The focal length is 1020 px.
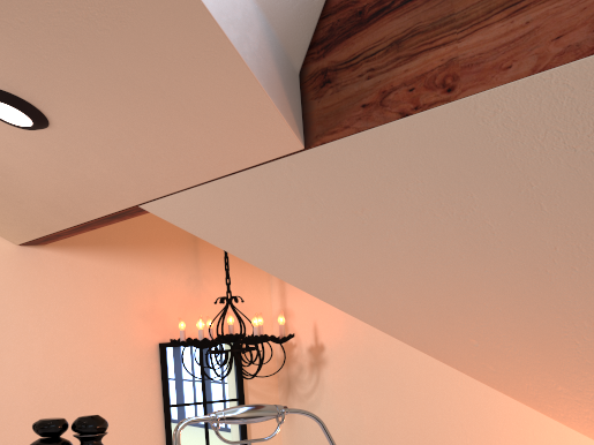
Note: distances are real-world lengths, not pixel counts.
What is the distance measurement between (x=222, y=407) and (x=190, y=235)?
0.89m

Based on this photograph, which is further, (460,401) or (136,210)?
(460,401)

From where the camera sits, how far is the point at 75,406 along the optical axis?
4752mm

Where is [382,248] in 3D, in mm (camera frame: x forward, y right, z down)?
(2561, 208, 65)

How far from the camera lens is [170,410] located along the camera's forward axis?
16.3ft

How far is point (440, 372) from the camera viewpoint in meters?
4.20

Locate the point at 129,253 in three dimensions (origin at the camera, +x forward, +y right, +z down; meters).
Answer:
(4.99, -0.82, 0.15)

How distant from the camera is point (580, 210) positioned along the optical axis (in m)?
2.00

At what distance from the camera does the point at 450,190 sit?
2226mm

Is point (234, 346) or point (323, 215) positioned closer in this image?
point (323, 215)

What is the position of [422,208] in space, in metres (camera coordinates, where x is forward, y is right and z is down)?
(2.33, 0.28, -0.03)

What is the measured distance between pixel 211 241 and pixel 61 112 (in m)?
0.64

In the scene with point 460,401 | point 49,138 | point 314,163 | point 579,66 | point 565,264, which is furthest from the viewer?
point 460,401

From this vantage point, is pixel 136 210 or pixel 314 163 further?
pixel 136 210

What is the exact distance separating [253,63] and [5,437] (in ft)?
9.68

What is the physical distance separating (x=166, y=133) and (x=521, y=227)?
102cm

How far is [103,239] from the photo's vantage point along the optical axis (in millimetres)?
4926

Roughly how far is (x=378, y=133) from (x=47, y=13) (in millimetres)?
799

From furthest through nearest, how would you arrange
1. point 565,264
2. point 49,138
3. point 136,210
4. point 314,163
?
point 136,210 → point 49,138 → point 314,163 → point 565,264

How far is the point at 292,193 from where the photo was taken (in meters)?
2.67

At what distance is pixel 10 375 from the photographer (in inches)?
181

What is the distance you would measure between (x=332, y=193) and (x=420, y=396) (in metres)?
1.99

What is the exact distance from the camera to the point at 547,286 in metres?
2.23
